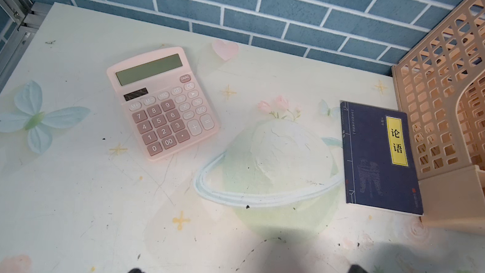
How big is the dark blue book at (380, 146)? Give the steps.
Real span: about 18.3 cm
Edge pixels: (378, 107), (384, 208)
Span in the image = sqrt((384 - 378)^2 + (208 - 107)^2) = 101 px
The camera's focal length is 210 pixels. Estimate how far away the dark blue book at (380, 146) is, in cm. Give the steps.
Depth = focal length * real span / span in the image = 210 * 18.3 / 101 = 38.0 cm
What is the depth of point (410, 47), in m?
0.415
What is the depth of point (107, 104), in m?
0.319
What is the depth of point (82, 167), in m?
0.283
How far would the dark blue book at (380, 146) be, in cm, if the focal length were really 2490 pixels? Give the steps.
Depth = focal length * real span / span in the image = 2490 * 18.3 / 101 = 451.2 cm
